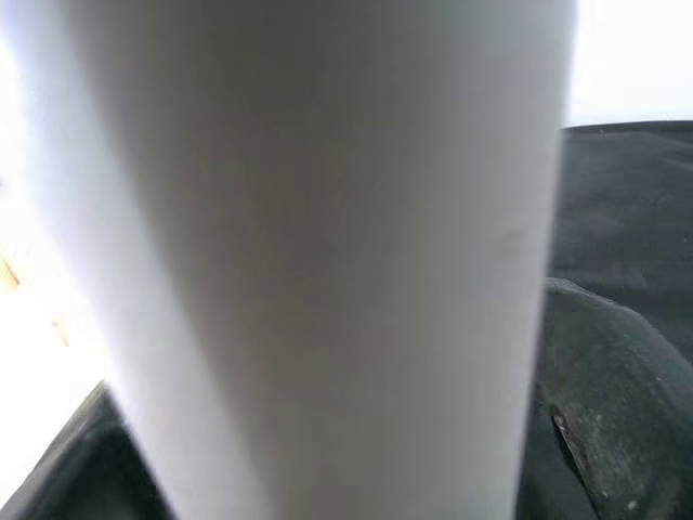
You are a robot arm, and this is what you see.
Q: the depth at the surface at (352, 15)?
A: About 38 millimetres.
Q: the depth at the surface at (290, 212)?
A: About 42 millimetres.
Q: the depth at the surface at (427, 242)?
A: About 45 millimetres.
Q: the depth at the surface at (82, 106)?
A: About 48 millimetres.
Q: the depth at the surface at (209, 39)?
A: About 38 millimetres.
